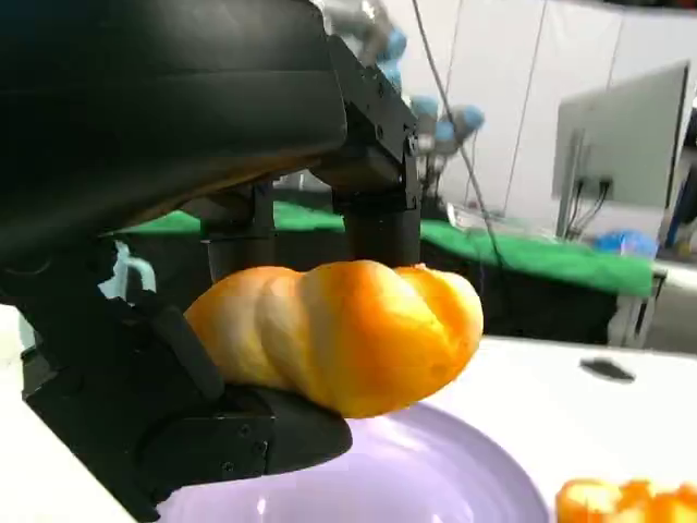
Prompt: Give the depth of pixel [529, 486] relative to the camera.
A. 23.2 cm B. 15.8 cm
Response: A.

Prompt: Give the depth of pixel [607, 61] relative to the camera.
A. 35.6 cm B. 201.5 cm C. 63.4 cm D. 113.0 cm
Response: B.

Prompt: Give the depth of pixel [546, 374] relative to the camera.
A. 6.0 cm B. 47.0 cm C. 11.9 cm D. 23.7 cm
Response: B.

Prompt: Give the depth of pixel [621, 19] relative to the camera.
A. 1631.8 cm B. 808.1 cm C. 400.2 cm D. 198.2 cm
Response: D.

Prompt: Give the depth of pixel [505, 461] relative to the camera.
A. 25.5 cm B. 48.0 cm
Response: A.

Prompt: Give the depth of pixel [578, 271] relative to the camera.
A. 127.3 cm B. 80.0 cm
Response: B.

